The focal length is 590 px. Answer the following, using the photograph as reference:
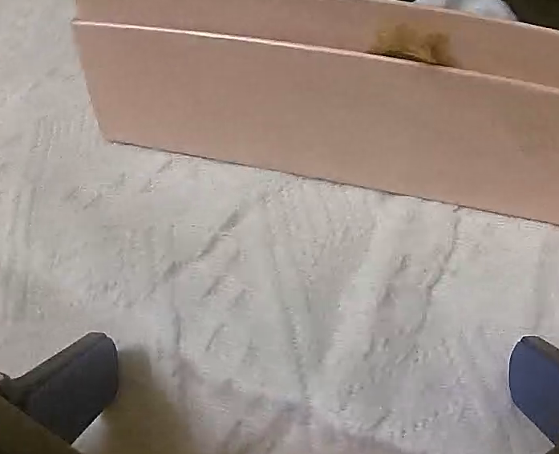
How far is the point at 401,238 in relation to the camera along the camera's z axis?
0.183 metres

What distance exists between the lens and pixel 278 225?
0.620ft

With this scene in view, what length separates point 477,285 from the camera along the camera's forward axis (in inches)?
6.69

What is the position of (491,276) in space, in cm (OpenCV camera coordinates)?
(6.3, 1.5, 17.2)

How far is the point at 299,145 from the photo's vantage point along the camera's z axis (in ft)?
0.627

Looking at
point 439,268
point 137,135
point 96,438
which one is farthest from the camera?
point 137,135

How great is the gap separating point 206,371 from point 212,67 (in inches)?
3.51

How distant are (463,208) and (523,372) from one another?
7.9cm

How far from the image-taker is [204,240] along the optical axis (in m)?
0.186

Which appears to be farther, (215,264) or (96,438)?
(215,264)

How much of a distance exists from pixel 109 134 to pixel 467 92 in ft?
0.428

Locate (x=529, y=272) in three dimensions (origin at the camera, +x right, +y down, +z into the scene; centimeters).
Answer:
(7.7, 1.4, 17.2)

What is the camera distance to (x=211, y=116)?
7.59 inches

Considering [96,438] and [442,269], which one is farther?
[442,269]

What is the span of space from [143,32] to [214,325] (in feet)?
0.295

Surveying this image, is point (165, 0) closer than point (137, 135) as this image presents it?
Yes

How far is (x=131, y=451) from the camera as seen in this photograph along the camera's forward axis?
140mm

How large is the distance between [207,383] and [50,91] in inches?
6.26

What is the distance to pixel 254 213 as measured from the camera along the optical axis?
7.60 inches

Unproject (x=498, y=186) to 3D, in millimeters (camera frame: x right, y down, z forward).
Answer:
(68, -12, 178)

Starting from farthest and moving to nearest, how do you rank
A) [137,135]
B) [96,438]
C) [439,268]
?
[137,135], [439,268], [96,438]

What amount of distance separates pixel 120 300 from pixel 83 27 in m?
0.088

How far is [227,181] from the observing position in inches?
8.02
